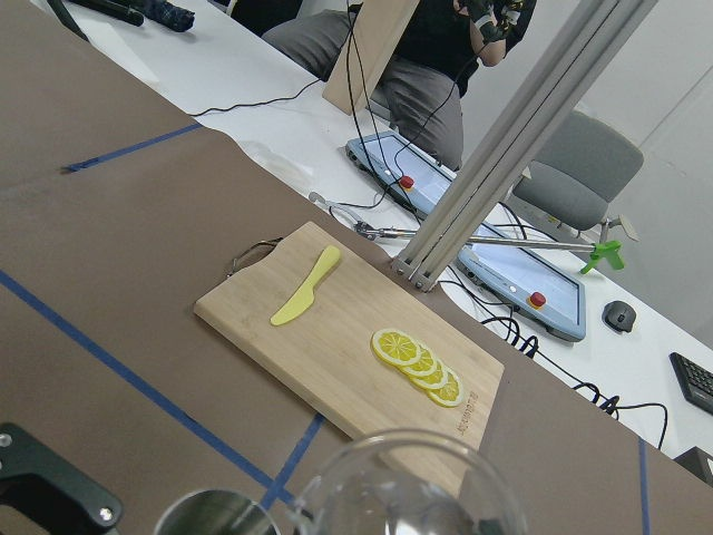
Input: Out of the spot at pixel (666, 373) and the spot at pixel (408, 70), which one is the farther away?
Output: The spot at pixel (408, 70)
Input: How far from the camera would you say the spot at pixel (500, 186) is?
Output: 63.2 centimetres
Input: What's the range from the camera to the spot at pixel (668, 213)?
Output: 237.4 centimetres
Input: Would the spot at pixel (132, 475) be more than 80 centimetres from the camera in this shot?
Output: No
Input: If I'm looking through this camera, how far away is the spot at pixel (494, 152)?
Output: 61.6 centimetres
